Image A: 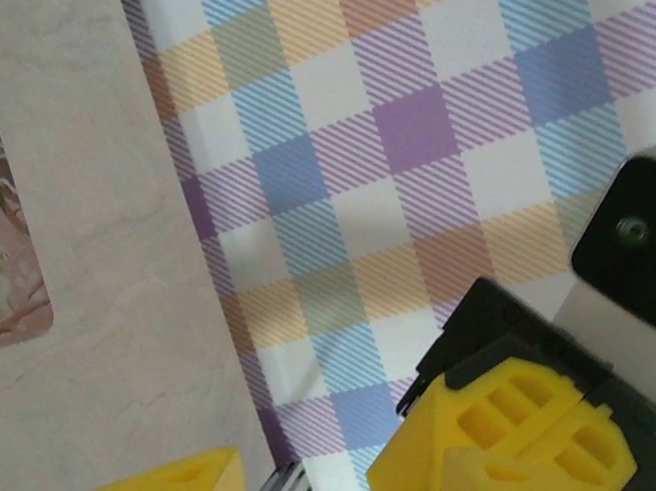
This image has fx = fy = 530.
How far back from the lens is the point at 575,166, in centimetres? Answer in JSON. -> {"value_cm": 61.3}
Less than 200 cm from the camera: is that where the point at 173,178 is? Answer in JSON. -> {"value": true}
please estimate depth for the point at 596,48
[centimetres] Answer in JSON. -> {"value_cm": 59.2}
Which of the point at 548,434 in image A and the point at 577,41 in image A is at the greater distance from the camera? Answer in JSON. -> {"value": "point at 577,41 in image A"}
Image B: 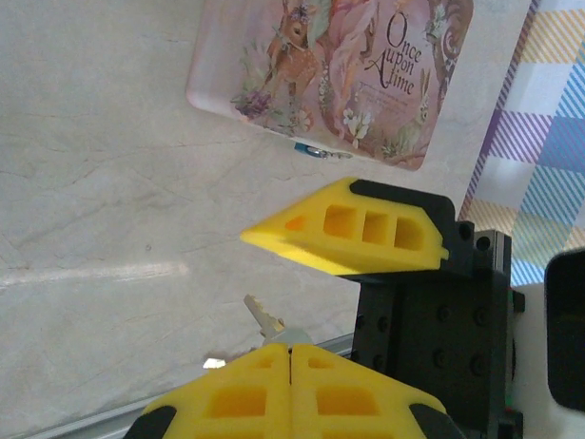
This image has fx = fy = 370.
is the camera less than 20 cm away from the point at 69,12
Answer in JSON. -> {"value": false}
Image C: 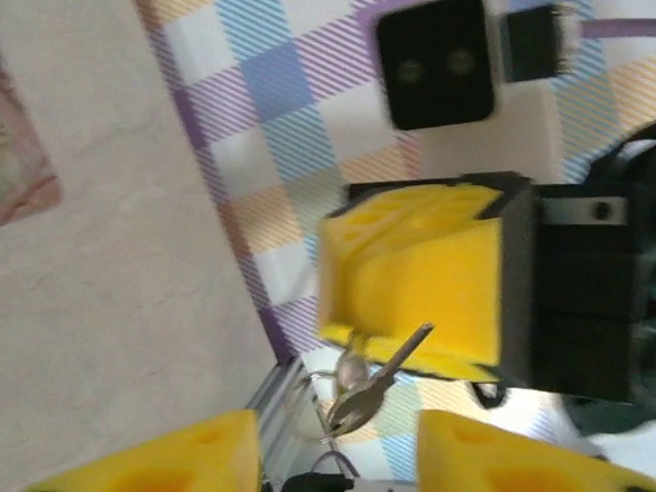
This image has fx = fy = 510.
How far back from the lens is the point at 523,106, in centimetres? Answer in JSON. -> {"value_cm": 17.3}
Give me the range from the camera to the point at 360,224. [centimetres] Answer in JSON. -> {"value_cm": 13.6}
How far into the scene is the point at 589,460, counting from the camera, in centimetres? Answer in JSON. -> {"value_cm": 7.1}
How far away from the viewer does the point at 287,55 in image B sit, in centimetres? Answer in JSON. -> {"value_cm": 25.1}
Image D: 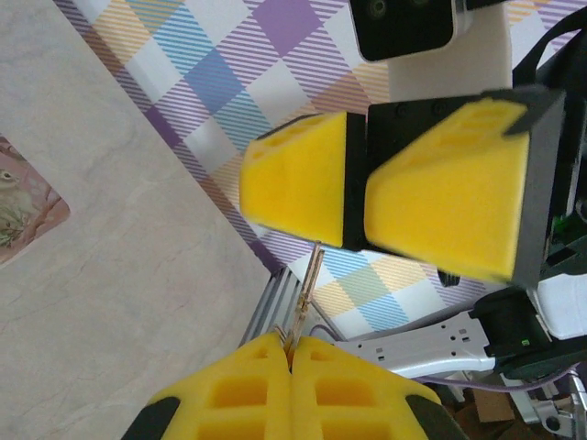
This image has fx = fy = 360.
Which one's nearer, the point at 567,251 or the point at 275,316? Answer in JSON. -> {"value": "point at 567,251"}
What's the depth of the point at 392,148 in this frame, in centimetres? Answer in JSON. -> {"value_cm": 15.5}
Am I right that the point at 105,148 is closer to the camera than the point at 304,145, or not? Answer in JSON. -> {"value": false}
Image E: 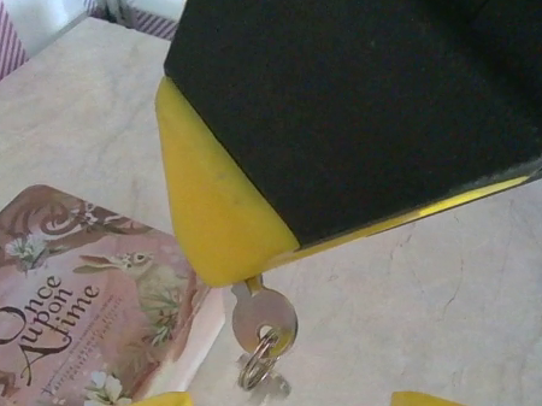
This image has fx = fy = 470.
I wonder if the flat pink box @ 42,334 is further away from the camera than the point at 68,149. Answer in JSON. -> {"value": false}
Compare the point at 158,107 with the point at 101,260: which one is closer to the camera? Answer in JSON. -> {"value": "point at 158,107"}
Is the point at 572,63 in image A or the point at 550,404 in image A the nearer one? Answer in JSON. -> {"value": "point at 550,404 in image A"}
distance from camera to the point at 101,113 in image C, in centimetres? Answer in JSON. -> {"value_cm": 53.9}
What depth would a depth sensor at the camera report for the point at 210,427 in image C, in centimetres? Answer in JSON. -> {"value_cm": 8.4}
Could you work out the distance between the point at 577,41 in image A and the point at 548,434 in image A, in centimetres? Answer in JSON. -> {"value_cm": 59.8}
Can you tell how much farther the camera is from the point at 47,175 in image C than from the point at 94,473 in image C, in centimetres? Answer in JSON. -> {"value_cm": 27.4}
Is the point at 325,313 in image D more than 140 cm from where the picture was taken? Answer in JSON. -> {"value": false}
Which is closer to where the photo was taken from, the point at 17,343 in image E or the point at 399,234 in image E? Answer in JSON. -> {"value": "point at 17,343 in image E"}
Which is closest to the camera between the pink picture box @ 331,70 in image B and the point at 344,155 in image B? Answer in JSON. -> {"value": "pink picture box @ 331,70 in image B"}
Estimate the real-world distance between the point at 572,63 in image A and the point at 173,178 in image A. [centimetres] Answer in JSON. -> {"value_cm": 49.4}
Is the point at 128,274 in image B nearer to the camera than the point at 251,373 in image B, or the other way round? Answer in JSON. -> {"value": "point at 251,373 in image B"}
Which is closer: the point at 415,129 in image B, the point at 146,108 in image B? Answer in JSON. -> {"value": "point at 146,108 in image B"}
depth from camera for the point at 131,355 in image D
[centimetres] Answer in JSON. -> {"value_cm": 42.3}
